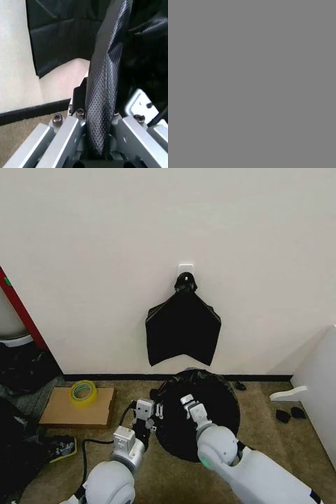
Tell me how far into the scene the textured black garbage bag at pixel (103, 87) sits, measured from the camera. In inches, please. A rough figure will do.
3
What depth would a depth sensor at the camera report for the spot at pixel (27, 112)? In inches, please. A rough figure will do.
19
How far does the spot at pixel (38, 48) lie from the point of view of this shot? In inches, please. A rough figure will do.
12
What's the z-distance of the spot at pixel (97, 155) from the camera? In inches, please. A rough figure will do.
3
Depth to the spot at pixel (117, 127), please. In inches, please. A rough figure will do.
3
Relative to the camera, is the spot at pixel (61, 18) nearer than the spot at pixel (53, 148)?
no
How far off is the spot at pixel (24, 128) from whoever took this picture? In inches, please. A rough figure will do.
18
